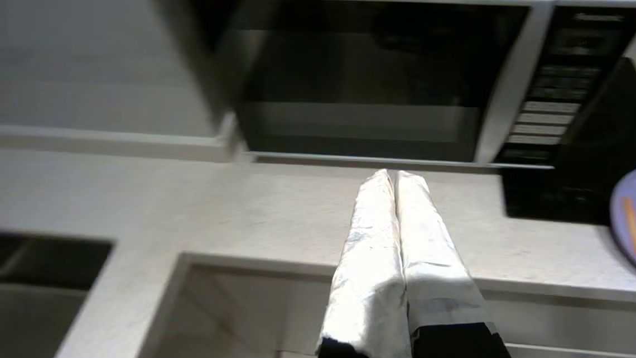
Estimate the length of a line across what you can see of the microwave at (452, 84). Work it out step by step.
Real span: about 46.3 cm
Endpoints: (225, 84), (603, 84)
Span in the image = 603 - 225 = 378 px
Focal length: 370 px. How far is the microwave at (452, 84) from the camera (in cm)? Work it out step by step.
Distance = focal length * real span / span in the image = 370 * 46.3 / 378 = 45.3 cm
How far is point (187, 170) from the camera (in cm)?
61.3
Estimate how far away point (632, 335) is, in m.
0.591
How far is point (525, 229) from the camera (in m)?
0.524
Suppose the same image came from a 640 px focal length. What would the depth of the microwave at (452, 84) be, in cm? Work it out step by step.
Distance = focal length * real span / span in the image = 640 * 46.3 / 378 = 78.4 cm
